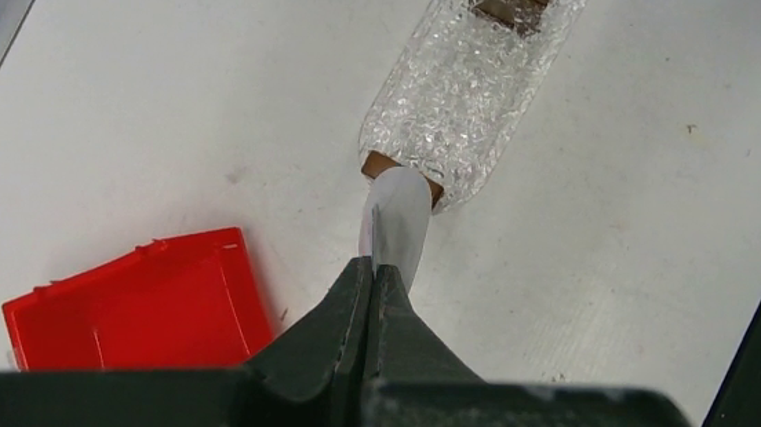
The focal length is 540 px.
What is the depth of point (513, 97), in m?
0.46
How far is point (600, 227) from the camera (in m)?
0.45
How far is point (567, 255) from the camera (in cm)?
44.8
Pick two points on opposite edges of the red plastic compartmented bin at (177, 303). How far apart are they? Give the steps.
Physical size ≈ 18.4 cm
Edges: (10, 334), (258, 291)
Size in the image = √((258 − 10)² + (334 − 291)²) = 252 px
